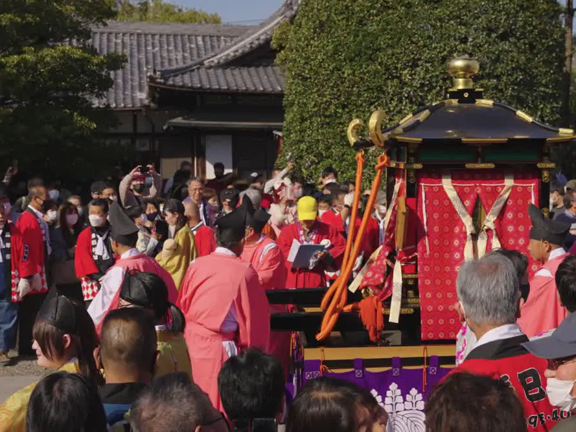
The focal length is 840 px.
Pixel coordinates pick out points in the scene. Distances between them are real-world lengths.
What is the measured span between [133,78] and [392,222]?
18.5 m

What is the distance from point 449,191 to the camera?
572cm

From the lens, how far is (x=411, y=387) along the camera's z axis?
538 cm

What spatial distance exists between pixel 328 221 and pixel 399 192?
365cm

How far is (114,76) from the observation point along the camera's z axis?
2299 centimetres

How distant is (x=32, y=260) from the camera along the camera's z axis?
9.18m

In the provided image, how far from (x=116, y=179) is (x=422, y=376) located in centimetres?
1210

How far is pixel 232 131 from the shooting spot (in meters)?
19.8

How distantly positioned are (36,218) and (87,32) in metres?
6.39

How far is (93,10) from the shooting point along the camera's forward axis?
1485cm

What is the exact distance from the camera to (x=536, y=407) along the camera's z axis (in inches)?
126

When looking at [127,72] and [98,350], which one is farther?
[127,72]

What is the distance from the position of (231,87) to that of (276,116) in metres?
1.31

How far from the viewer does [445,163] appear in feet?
18.7

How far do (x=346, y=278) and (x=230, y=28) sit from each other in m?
23.7

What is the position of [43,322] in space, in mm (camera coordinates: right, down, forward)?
(-998, 436, 3484)

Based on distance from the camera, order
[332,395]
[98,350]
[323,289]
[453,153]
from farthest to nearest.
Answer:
1. [323,289]
2. [453,153]
3. [98,350]
4. [332,395]

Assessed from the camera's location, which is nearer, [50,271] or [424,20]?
[50,271]

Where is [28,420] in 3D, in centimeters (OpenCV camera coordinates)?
(-84, 66, 277)

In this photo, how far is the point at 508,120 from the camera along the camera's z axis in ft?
18.7

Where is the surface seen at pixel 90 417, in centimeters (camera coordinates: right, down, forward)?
(-64, 66, 278)

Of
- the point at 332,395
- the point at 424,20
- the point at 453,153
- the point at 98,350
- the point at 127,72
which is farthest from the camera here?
the point at 127,72
